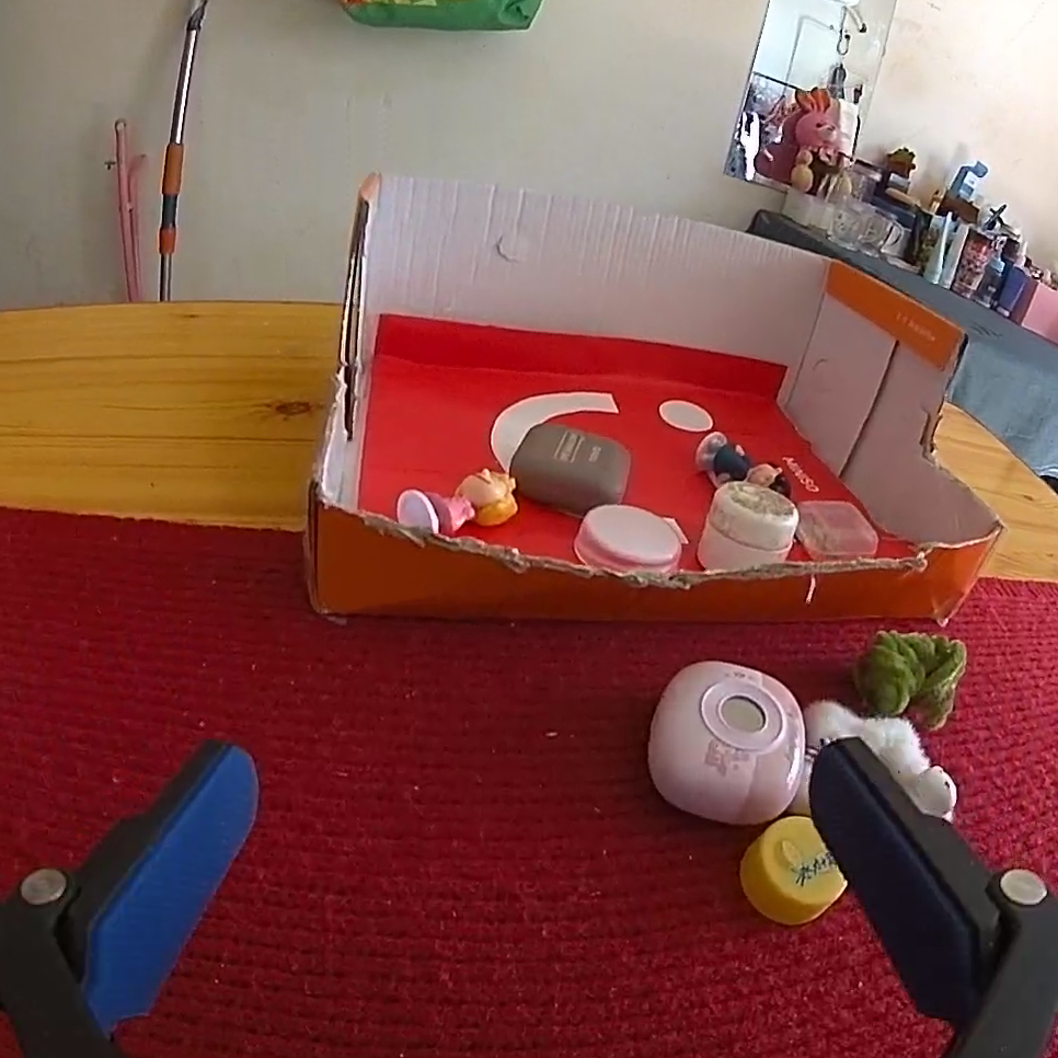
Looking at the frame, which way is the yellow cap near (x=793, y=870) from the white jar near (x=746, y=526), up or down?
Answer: Down
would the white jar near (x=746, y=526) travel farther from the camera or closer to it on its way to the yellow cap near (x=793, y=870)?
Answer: Closer
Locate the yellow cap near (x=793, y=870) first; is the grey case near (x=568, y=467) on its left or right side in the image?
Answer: Left
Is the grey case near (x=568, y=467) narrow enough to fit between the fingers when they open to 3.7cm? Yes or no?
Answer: No
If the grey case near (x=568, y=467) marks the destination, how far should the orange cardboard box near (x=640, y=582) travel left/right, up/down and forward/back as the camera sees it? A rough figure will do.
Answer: 2cm left; 4cm up; 8cm forward
